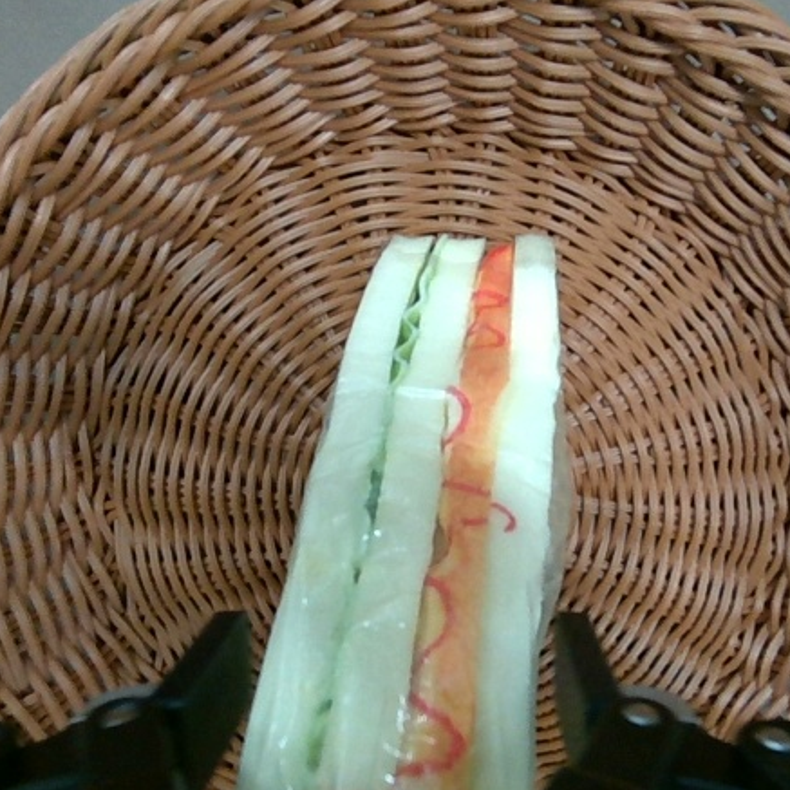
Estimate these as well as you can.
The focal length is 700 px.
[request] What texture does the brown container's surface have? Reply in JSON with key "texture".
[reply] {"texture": "woven"}
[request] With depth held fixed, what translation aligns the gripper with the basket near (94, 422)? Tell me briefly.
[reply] Just 103 mm left and 39 mm up.
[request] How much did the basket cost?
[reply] Can't tell from the photo
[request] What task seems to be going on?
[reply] Picking up or placing an item in a container
